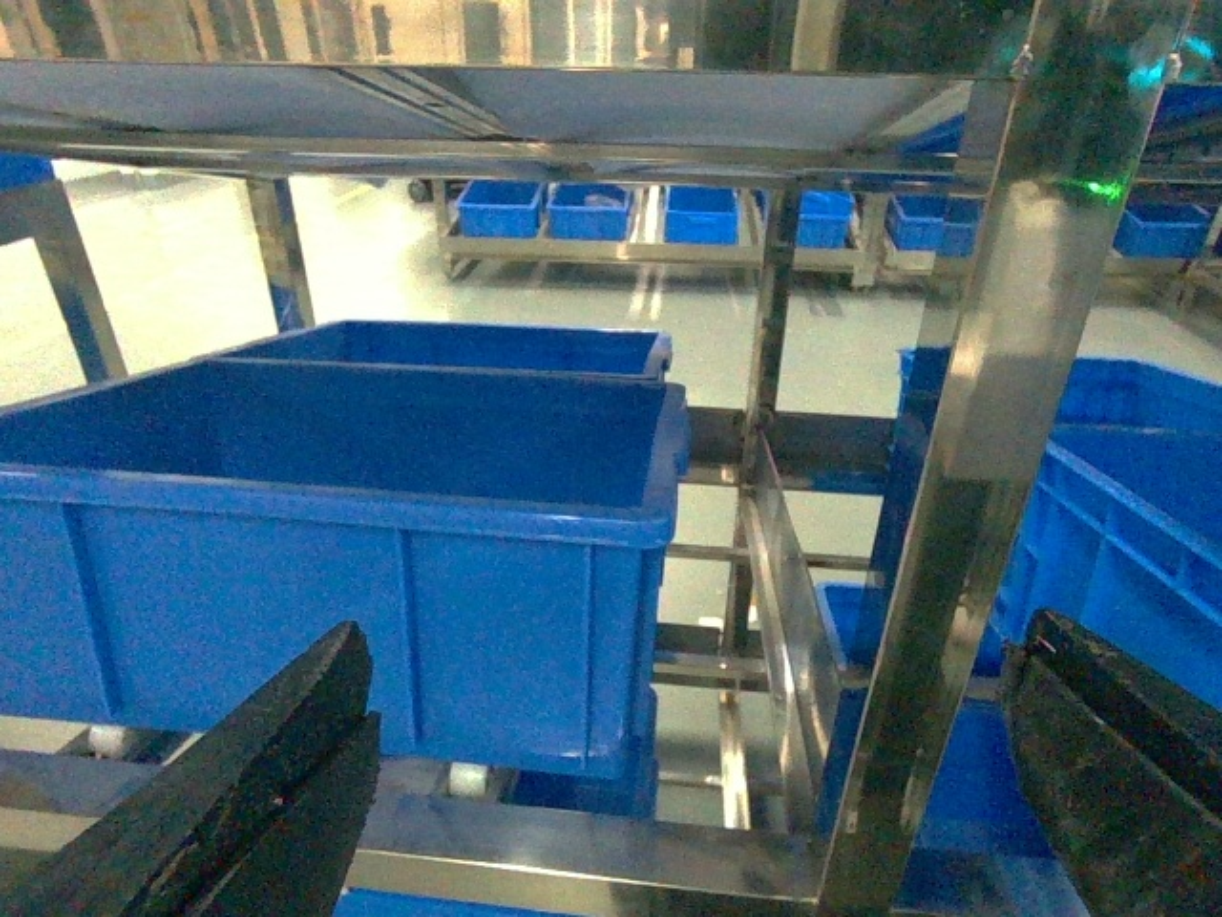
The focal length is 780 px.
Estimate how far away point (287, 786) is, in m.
0.079
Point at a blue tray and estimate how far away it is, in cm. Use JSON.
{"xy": [417, 342], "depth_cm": 106.7}
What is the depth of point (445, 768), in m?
0.457
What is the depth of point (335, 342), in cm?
103.8
